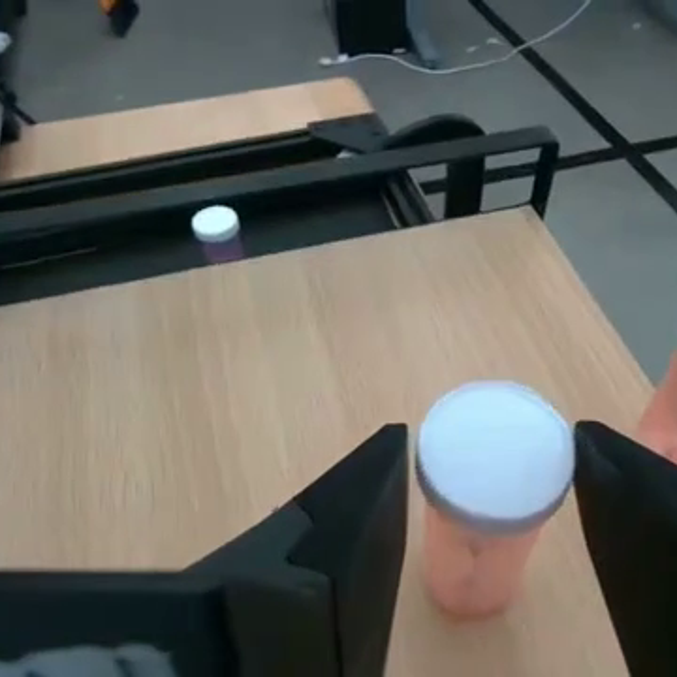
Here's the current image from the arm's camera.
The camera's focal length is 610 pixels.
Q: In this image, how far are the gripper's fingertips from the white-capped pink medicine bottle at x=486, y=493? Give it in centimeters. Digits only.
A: 1.3
